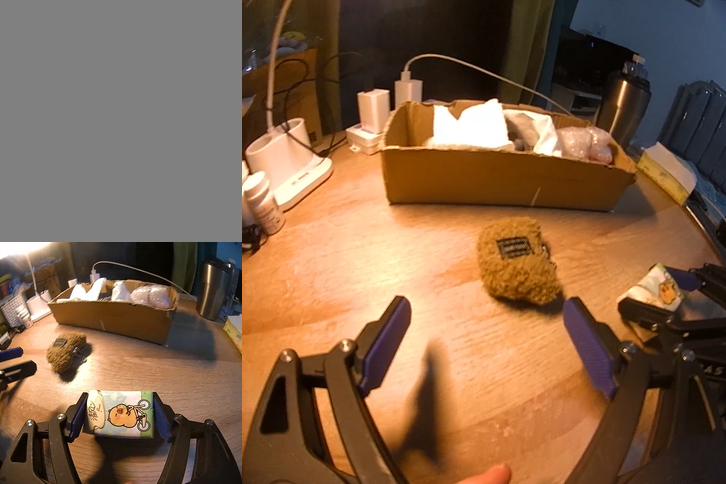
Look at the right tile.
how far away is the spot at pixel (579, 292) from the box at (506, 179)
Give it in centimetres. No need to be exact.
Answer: About 12 cm.
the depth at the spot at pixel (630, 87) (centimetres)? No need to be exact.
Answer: About 25 cm.
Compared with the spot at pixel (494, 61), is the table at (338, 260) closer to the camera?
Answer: Yes.
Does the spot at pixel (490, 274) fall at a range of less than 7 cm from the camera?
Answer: No.
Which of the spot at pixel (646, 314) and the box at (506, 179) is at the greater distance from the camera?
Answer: The box at (506, 179).
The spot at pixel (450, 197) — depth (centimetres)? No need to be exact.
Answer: About 21 cm.
